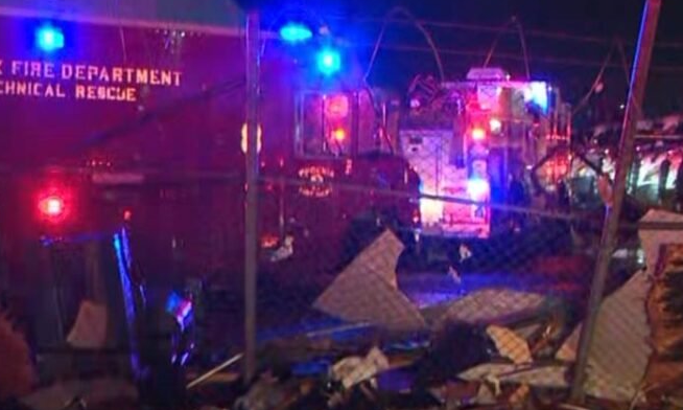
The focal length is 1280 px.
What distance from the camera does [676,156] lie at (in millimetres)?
19229

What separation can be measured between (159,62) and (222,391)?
5.28 meters

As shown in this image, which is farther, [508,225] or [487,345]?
[508,225]

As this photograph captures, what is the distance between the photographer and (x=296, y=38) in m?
12.7

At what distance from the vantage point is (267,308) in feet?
37.9

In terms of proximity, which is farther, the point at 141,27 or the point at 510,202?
the point at 510,202

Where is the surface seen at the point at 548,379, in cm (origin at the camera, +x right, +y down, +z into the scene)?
(130, 109, 811)

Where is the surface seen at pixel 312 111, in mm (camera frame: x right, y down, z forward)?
(-307, -994, 13662)

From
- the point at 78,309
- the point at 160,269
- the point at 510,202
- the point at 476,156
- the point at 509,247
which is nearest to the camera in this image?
the point at 78,309

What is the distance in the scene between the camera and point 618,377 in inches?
321

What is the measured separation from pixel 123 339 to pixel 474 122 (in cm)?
1705

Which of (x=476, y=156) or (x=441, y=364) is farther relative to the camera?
(x=476, y=156)

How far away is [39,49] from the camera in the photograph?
1210 centimetres

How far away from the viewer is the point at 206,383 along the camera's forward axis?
814 centimetres

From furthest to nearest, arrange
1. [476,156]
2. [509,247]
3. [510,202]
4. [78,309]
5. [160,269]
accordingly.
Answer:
[476,156] → [510,202] → [509,247] → [160,269] → [78,309]

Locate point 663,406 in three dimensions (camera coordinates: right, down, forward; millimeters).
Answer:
(1972, 1233, 7932)

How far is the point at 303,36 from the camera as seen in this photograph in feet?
41.4

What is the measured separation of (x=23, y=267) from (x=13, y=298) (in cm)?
34

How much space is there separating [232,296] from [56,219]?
2.09m

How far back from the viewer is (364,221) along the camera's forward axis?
14586 millimetres

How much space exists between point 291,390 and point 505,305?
2158mm

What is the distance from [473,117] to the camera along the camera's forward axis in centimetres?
2451

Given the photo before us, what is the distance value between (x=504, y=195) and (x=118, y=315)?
50.4 feet
